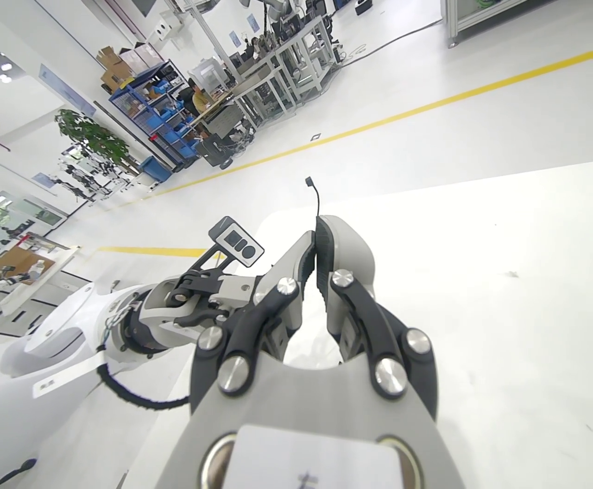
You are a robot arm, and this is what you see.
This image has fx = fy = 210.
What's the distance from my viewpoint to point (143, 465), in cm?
31.7
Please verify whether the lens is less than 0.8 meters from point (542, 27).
No.
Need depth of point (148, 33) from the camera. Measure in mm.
4391
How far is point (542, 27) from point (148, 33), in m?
6.574
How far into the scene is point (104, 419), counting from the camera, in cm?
132.5
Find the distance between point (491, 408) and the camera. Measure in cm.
19.8
